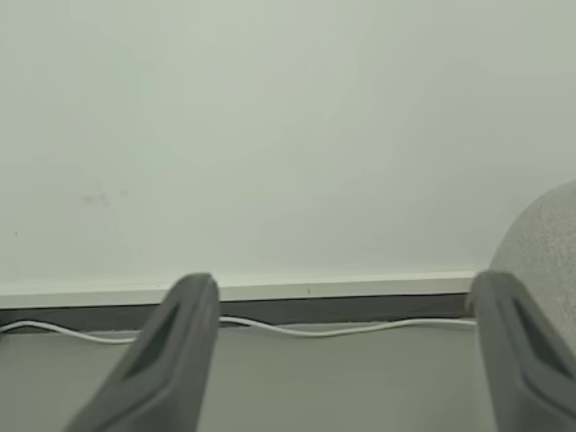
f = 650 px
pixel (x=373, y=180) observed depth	73 cm
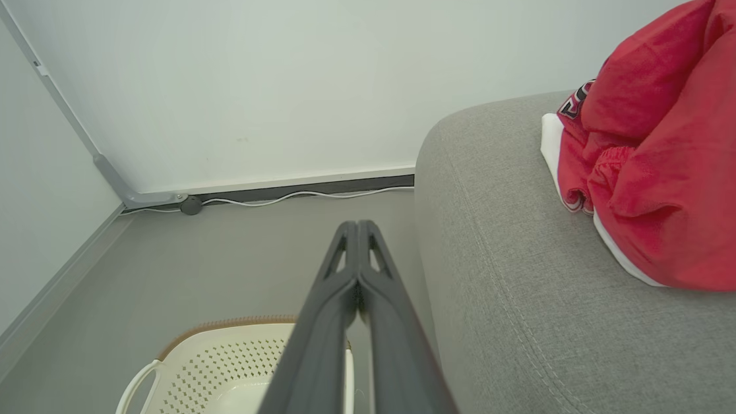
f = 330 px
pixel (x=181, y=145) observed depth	85 cm
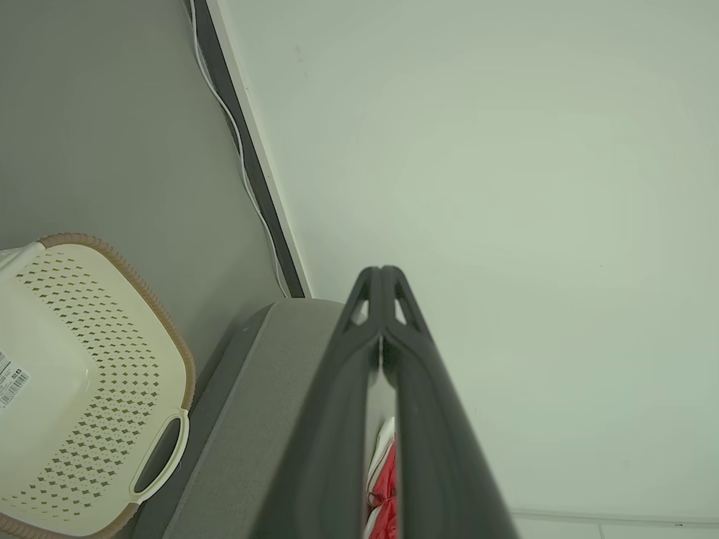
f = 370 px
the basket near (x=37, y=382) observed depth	43 cm
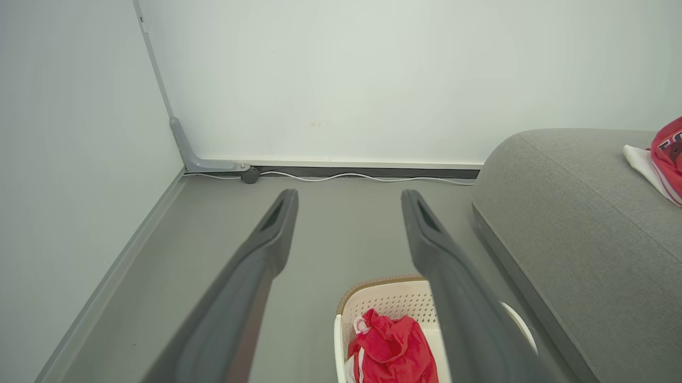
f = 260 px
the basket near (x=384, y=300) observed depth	48 cm
